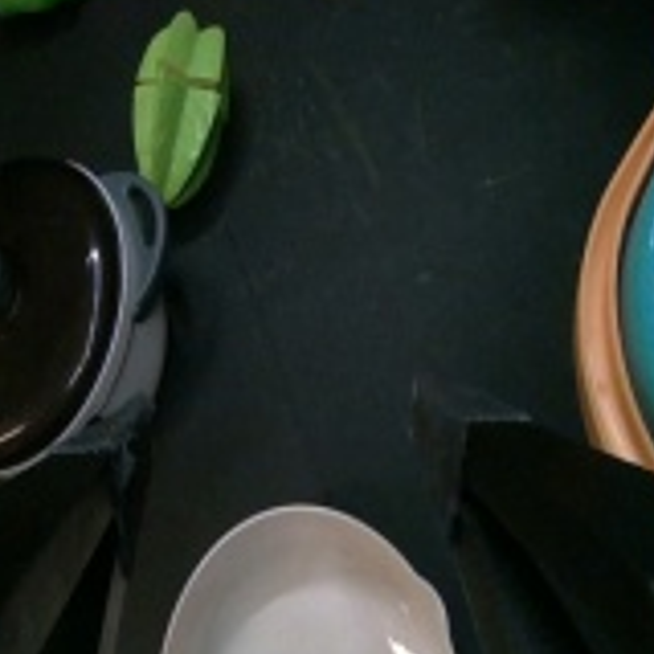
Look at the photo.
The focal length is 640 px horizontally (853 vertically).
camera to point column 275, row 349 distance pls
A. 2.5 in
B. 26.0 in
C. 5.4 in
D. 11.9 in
D

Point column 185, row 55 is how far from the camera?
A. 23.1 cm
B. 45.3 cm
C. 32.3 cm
C

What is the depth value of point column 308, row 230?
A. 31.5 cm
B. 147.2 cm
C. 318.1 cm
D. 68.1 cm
A

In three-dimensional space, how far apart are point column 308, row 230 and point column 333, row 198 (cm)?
1.7 cm

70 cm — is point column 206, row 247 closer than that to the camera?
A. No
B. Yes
B

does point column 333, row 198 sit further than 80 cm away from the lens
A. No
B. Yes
A

